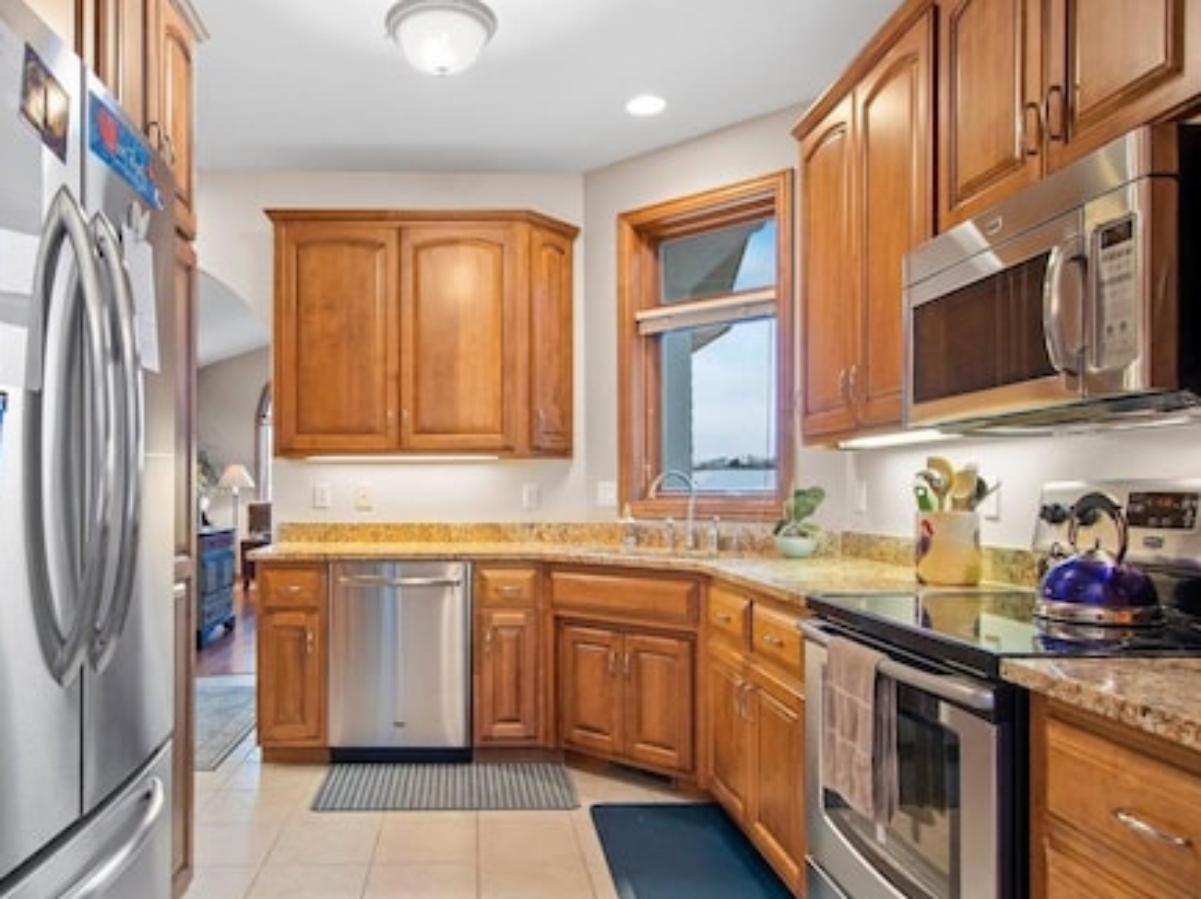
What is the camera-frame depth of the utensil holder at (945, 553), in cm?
227.7
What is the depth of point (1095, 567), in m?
1.53
